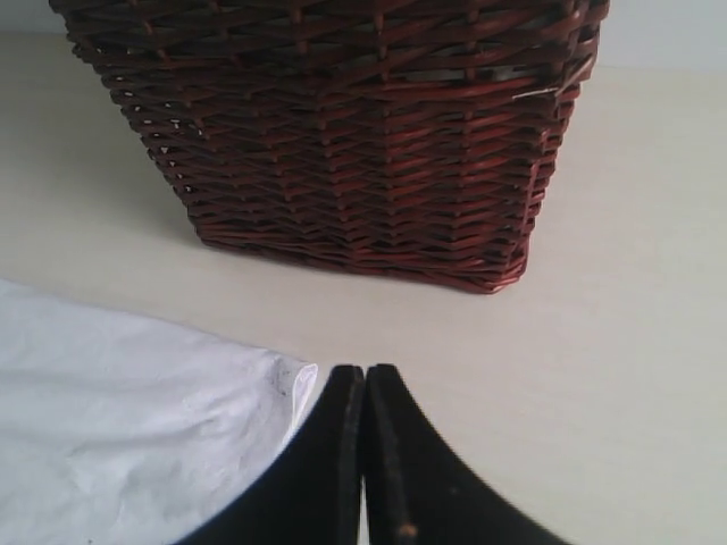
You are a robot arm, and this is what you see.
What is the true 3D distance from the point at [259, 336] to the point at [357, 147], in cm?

Close to 18.8 cm.

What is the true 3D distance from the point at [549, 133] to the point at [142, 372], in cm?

Close to 32.8 cm.

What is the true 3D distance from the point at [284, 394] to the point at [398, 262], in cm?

Close to 12.7 cm.

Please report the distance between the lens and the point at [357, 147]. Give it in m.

Estimated at 0.320 m.

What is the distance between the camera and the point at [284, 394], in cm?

About 39.9 cm.

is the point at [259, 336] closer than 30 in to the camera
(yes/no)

yes

